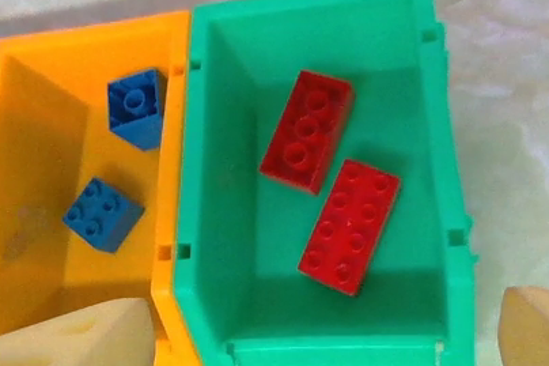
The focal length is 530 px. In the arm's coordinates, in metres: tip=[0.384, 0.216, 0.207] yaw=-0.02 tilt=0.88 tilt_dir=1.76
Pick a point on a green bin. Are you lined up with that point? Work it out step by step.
Green bin: pixel (454, 192)
Where the gripper would land, going straight down: (408, 333)
Gap right in the picture: about 0.026 m
Gap up in the picture: about 0.051 m
Picture right, in the arm's axes = (cos(yaw), sin(yaw)) = (cos(-0.02), sin(-0.02)) = (1.000, -0.020)
Picture up, in the arm's axes = (-sin(yaw), cos(yaw)) = (0.020, 1.000)
Move = gap right * picture right + gap up * picture up = 0.026 * (1.000, -0.020) + 0.051 * (0.020, 1.000) = (0.027, 0.050) m
Target = tip + move = (0.384, 0.216) + (0.027, 0.050) = (0.411, 0.266) m
Distance to move = sqrt(0.027^2 + 0.050^2) = 0.057 m
Lined up (within 0.02 m)? 0.057 >= 0.02, so no
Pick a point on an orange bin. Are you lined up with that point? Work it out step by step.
Orange bin: pixel (26, 192)
Where the gripper would land, going straight down: (408, 333)
Gap right in the picture: about -0.205 m
Gap up in the picture: about 0.076 m
Picture right, in the arm's axes = (cos(yaw), sin(yaw)) = (cos(-0.02), sin(-0.02)) = (1.000, -0.020)
Picture up, in the arm's axes = (-sin(yaw), cos(yaw)) = (0.020, 1.000)
Move = gap right * picture right + gap up * picture up = -0.205 * (1.000, -0.020) + 0.076 * (0.020, 1.000) = (-0.203, 0.080) m
Target = tip + move = (0.384, 0.216) + (-0.203, 0.080) = (0.181, 0.296) m
Distance to move = sqrt((-0.203)^2 + 0.080^2) = 0.218 m
Lined up (within 0.02 m)? 0.218 >= 0.02, so no
